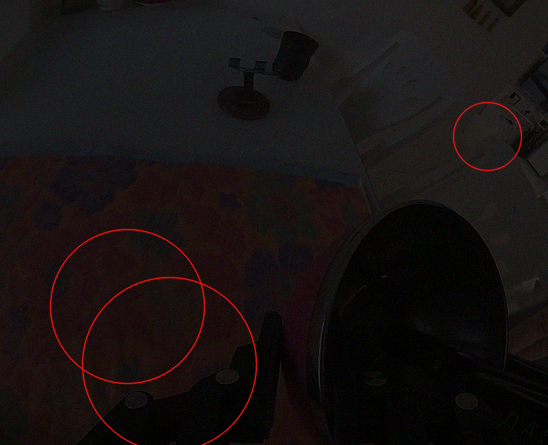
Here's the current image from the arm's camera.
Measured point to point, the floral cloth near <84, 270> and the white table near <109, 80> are 35 centimetres apart.
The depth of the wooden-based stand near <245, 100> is 46 centimetres.
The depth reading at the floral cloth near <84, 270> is 26 centimetres.
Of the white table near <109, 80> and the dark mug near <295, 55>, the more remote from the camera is the dark mug.
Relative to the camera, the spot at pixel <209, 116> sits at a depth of 45 centimetres.
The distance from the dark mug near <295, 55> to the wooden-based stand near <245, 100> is 16 centimetres.
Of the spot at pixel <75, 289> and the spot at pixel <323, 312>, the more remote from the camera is the spot at pixel <75, 289>.
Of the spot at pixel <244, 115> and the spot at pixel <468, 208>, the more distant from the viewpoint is the spot at pixel <468, 208>.
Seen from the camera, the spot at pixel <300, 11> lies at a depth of 79 centimetres.
